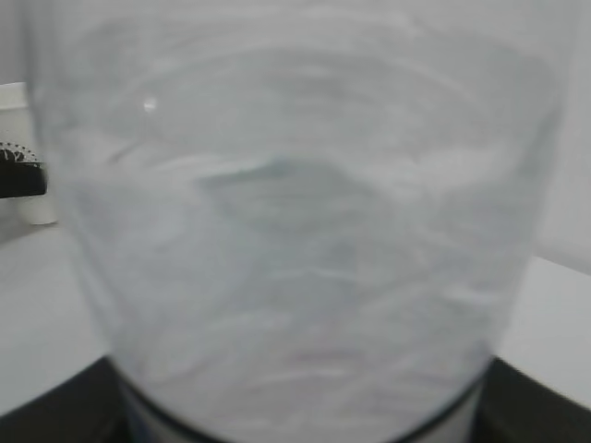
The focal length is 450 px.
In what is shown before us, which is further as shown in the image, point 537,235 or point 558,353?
point 537,235

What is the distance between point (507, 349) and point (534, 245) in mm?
144

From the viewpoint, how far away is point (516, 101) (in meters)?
0.392

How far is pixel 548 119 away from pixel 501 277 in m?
0.139

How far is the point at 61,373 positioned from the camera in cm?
30.7

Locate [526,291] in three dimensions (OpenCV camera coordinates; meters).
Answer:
(0.192, 0.072, 0.383)

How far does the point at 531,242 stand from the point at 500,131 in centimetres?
11.2

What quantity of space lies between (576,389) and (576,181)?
0.177 m

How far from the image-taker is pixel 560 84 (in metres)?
0.367

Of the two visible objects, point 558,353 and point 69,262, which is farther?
point 69,262

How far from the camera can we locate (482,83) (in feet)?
1.303

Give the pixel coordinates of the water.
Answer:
[295,232]

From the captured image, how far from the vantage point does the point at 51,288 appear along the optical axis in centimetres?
38.1

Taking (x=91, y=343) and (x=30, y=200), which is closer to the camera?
(x=91, y=343)

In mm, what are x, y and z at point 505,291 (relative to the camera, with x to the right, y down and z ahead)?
(175, 73, 383)

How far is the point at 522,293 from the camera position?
0.379 m

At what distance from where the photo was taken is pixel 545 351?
32.6 cm

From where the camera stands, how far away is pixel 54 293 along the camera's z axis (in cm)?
37.4
